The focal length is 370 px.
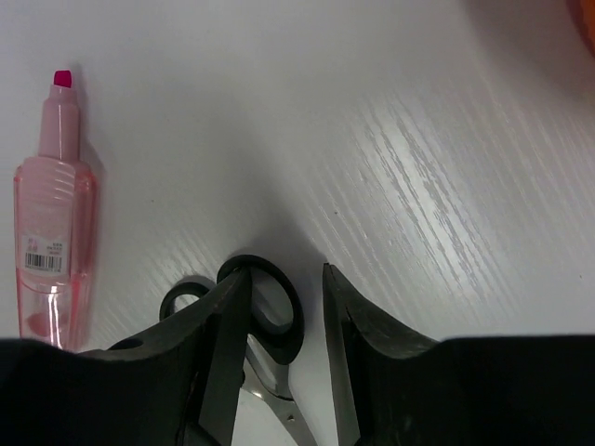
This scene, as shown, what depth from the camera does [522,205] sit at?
0.148m

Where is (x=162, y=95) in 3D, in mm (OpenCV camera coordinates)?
(-52, -49, 138)

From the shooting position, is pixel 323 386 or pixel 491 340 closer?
pixel 491 340

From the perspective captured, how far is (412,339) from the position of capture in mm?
75

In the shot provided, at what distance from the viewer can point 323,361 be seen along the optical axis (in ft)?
0.533

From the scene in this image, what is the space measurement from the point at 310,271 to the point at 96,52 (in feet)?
0.382

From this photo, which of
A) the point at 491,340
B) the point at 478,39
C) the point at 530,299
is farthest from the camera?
the point at 530,299

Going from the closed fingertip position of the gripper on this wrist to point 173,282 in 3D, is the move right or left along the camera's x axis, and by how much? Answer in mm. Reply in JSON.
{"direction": "left", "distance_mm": 48}

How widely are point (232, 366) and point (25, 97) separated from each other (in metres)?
0.126

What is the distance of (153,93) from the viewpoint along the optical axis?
0.451 ft

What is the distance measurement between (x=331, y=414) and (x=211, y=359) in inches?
4.21

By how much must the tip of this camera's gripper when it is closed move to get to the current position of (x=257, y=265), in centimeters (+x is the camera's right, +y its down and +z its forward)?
(-1.2, -0.3, 0.2)

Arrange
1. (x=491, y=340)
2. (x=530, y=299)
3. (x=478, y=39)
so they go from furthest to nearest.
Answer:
(x=530, y=299) → (x=478, y=39) → (x=491, y=340)

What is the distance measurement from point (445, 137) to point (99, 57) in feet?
0.440

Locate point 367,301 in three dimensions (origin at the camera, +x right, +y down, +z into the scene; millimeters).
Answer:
(19, 21, 102)

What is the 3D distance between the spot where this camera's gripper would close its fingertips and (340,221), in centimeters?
3.0

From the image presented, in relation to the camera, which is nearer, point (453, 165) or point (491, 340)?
point (491, 340)

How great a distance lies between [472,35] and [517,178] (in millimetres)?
58

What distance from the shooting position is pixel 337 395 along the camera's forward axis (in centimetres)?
10.4

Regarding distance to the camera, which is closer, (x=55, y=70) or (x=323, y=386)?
(x=55, y=70)

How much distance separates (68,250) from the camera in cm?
14.0

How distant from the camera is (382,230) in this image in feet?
0.491

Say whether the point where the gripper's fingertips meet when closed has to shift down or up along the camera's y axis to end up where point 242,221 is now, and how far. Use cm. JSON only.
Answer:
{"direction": "up", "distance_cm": 2.1}

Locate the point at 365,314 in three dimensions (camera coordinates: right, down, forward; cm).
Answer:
(1.7, 2.2, 9.2)

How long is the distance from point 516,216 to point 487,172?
23 millimetres

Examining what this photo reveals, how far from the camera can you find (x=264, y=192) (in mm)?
146

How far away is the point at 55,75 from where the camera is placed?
0.130 metres
